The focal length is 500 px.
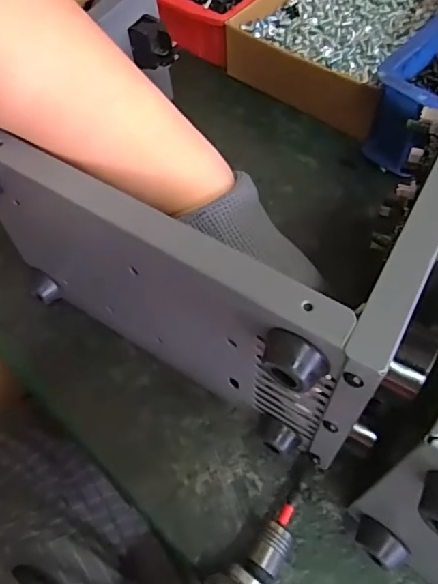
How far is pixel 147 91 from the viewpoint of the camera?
22.4 cm

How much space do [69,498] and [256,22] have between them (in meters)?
0.438

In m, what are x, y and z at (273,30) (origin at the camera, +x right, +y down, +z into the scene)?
(0.051, -0.246, 0.452)

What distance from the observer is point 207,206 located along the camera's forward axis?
0.738 feet

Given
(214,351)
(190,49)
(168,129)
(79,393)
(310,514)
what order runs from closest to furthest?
(168,129), (214,351), (310,514), (79,393), (190,49)

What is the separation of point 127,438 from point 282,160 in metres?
0.249

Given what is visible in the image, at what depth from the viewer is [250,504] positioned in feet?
0.970

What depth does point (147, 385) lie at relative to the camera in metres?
0.329

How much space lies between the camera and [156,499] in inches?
11.74

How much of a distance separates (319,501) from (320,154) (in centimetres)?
26.0

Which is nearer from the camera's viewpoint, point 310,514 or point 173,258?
point 173,258

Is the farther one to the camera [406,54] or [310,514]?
[406,54]

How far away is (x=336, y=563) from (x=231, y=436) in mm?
82

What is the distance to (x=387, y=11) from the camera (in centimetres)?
47.5

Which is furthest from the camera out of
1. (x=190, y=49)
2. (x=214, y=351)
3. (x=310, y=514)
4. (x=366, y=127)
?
(x=190, y=49)

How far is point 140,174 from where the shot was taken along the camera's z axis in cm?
22.4

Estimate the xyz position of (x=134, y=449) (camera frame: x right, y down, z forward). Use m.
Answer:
(-0.051, 0.094, 0.314)

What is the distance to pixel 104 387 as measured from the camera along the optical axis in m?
0.335

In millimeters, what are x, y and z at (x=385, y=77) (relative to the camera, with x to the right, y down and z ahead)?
(117, -151, 344)

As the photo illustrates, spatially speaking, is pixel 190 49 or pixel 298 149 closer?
pixel 298 149

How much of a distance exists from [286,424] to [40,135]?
0.635ft

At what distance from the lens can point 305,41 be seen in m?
0.453

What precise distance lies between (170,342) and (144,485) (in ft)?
0.271
